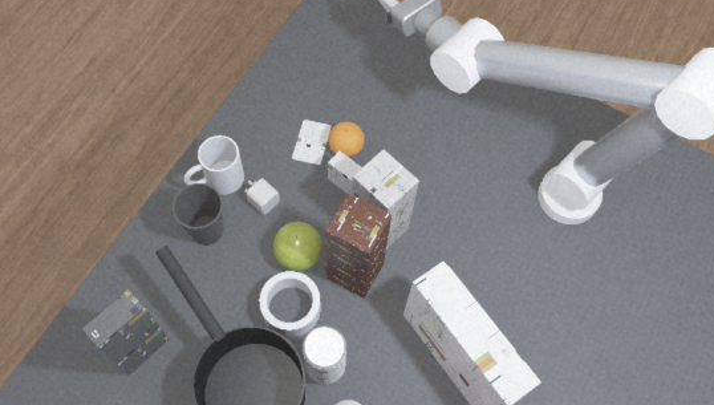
### Camera-to-point <433, 302> range?
a. 3.7 ft b. 12.7 ft c. 5.6 ft d. 8.4 ft
a. 3.7 ft

### Estimate how far from the lens the box @ <126, 332> is.
a. 3.7 ft b. 8.4 ft c. 12.8 ft d. 5.5 ft
a. 3.7 ft

### Could you tell me how far apart the box @ <126, 332> and the cup @ <199, 211> really are?
a. 1.0 ft b. 0.7 ft c. 0.5 ft
a. 1.0 ft

